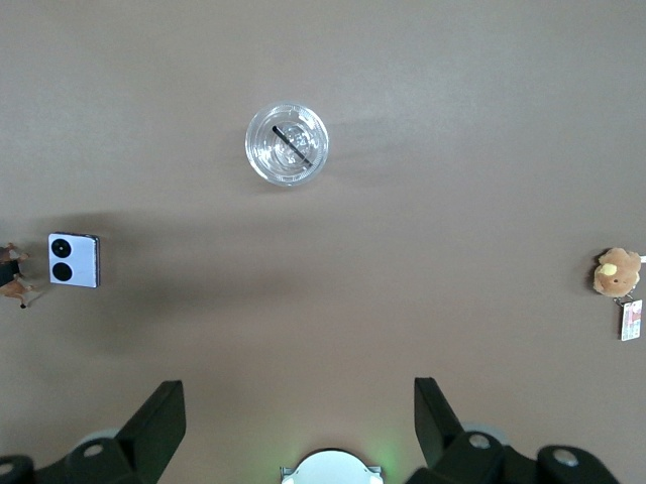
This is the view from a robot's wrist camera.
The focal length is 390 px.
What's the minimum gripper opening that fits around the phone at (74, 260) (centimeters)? 8.1 cm or so.
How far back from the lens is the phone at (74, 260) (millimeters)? 627 mm.
